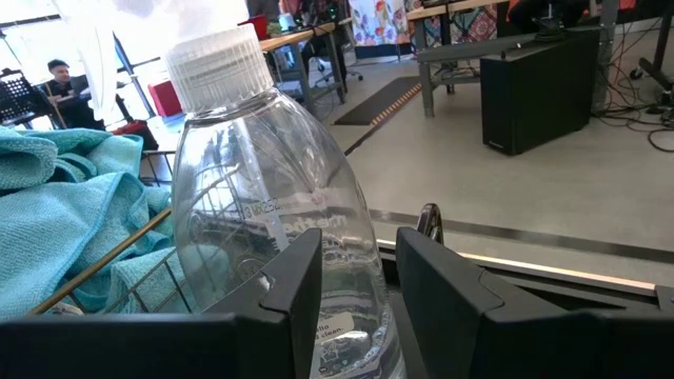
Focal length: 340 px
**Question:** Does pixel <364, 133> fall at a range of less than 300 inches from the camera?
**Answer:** Yep.

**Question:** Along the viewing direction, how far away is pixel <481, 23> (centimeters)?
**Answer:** 277.4 centimeters.

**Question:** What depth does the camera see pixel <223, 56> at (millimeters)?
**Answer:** 120 millimeters.

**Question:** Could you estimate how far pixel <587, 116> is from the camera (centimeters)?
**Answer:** 215.7 centimeters.

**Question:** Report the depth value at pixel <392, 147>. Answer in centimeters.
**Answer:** 259.1 centimeters.

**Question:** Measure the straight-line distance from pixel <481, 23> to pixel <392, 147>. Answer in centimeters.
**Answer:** 130.4 centimeters.

